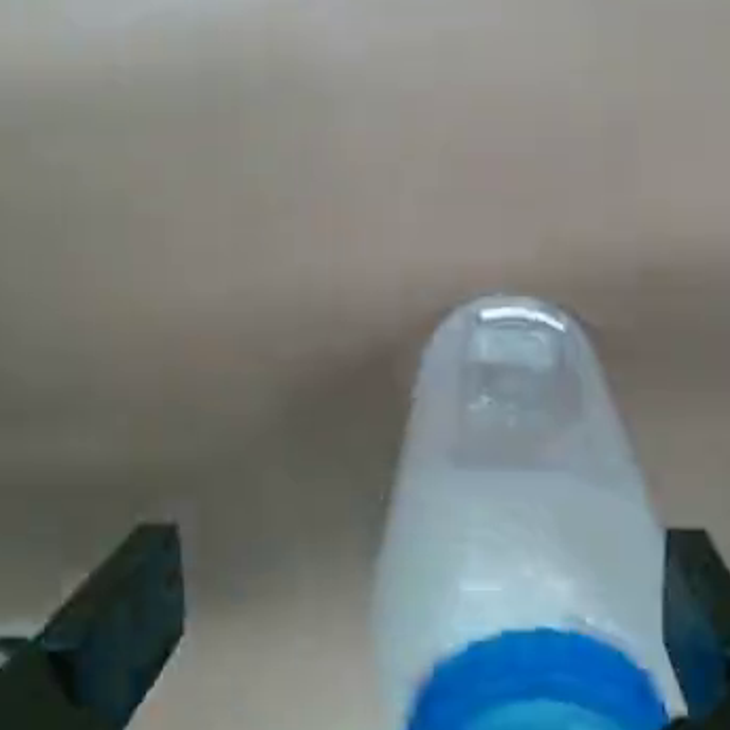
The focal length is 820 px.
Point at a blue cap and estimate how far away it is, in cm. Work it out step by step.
Pixel: (536, 697)
Opposite edges: (417, 699), (659, 699)
Apparent size = 659 − 417 = 242 px
True size ≈ 5.9 cm
Depth = focal length × true size / apparent size = 820 × 5.9 / 242 = 20.0 cm
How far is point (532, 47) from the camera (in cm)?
37.7
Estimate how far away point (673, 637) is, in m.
0.13
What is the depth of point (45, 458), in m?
0.46
